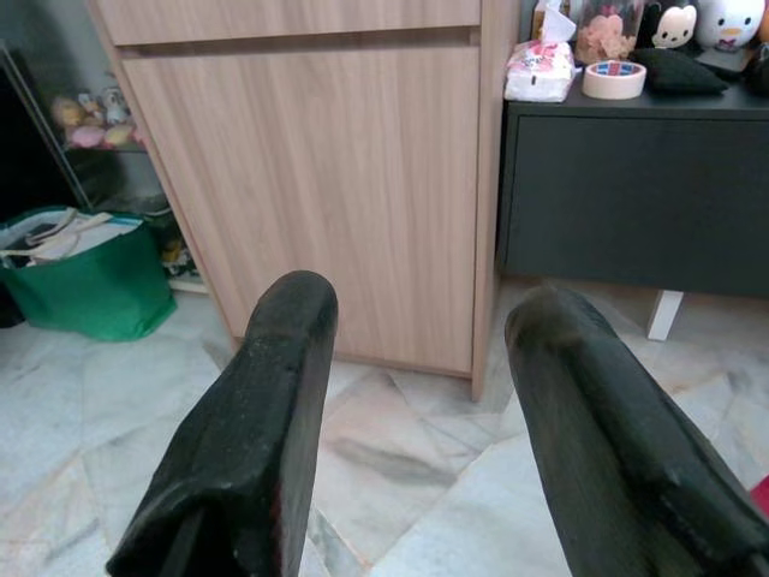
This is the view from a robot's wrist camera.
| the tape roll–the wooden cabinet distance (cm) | 46.9 |
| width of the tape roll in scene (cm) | 9.0 |
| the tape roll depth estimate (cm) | 73.1 |
